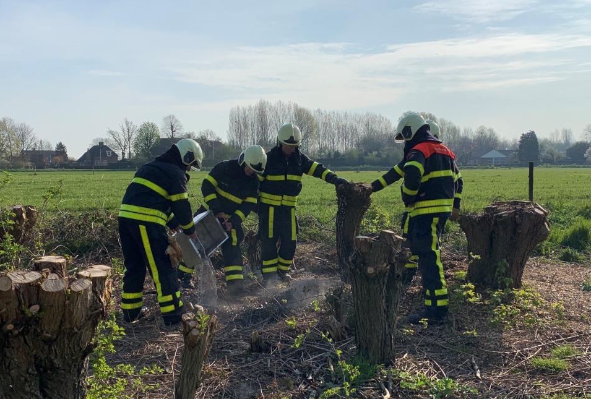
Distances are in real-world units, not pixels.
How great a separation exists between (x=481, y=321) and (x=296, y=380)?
8.71 ft

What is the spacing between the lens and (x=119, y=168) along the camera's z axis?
5493cm

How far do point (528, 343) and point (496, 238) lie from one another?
170 cm

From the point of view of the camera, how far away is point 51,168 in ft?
194

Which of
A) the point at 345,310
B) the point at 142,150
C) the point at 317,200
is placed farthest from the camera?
the point at 142,150

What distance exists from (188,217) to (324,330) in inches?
79.5

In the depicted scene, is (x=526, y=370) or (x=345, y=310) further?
(x=345, y=310)

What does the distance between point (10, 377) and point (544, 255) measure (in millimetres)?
8789

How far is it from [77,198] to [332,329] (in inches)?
752

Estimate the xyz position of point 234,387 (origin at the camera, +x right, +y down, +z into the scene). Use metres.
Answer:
(-0.50, 1.56, 4.08)

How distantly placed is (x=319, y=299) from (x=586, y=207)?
10798mm

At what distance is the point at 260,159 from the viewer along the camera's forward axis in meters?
7.02

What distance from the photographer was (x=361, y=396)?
12.6 ft

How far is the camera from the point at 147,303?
658 cm

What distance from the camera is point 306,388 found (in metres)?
3.99

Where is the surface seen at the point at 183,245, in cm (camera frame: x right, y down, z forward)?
(-136, 56, 599)

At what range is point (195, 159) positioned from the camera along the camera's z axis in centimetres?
591

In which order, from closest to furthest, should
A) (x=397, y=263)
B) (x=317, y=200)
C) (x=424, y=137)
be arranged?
(x=397, y=263)
(x=424, y=137)
(x=317, y=200)

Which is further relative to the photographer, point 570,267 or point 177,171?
point 570,267

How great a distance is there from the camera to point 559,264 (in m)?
8.47

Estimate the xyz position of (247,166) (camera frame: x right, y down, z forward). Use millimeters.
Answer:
(-687, -473, 7138)

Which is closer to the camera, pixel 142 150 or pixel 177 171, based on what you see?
pixel 177 171

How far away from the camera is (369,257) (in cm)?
423
